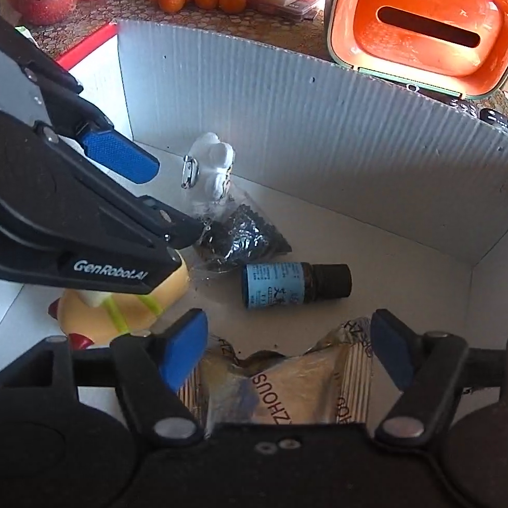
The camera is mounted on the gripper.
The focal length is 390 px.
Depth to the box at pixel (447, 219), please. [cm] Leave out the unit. 23
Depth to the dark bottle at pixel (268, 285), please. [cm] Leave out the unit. 21
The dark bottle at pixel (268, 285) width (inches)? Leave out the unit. 1
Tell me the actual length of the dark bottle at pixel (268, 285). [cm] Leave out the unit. 6
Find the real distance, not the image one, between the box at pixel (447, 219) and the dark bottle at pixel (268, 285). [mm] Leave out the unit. 120
